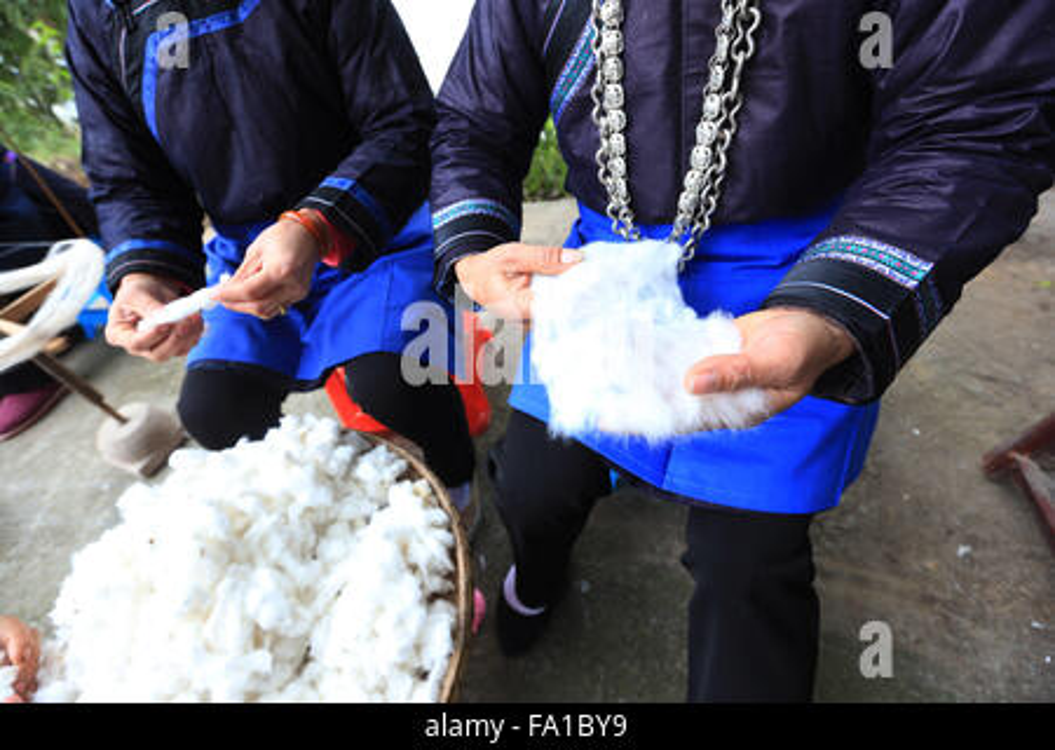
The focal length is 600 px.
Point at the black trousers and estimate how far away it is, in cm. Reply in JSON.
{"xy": [716, 556], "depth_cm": 69.0}
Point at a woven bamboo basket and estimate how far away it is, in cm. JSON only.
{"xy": [460, 563], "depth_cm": 66.2}
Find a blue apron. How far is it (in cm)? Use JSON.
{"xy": [763, 451], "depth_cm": 67.0}
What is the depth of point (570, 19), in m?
0.671
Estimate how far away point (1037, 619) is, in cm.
95.6
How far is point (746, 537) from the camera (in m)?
0.680
